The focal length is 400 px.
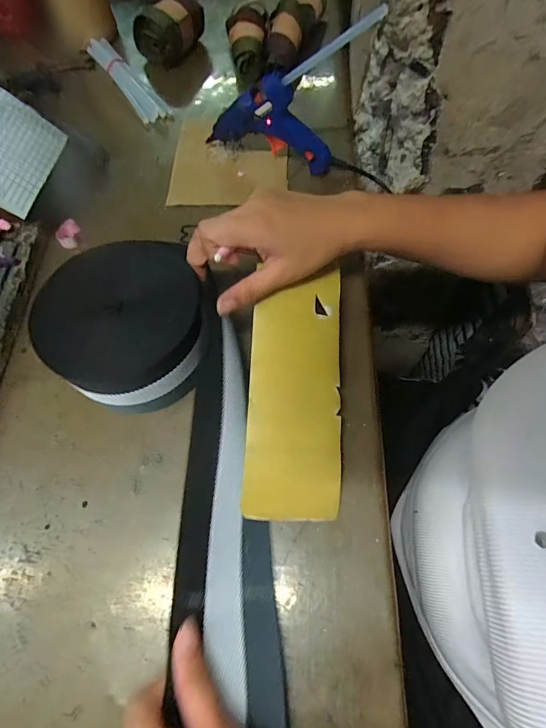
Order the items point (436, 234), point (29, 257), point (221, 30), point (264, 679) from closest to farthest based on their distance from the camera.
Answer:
point (264, 679) < point (436, 234) < point (29, 257) < point (221, 30)

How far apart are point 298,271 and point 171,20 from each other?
17.41 inches

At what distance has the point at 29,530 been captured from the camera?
31.1cm

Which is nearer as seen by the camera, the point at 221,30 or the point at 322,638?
the point at 322,638

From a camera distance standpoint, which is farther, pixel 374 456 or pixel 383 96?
pixel 383 96

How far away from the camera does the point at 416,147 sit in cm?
41.5

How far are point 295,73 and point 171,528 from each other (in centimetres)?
40.7

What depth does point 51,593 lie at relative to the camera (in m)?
0.293

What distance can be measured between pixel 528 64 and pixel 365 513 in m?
0.393

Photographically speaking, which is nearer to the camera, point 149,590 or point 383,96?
point 149,590

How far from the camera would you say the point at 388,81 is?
390 mm

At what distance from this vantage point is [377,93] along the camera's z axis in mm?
416

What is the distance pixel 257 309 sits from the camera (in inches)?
12.43

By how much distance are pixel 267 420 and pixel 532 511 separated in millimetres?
175

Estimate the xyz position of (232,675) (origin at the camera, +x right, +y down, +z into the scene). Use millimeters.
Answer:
(-24, 188, 238)

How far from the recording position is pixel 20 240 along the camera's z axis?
1.336 feet

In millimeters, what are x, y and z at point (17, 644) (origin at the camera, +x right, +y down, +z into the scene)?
(-182, 200, 281)

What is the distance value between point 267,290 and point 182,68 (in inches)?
16.91

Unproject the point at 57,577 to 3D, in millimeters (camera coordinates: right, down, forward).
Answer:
(-162, 160, 296)

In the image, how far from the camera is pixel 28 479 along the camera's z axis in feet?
1.072

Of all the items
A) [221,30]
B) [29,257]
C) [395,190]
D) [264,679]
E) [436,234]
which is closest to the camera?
[264,679]

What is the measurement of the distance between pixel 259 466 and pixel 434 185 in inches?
14.68

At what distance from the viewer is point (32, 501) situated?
1.050ft
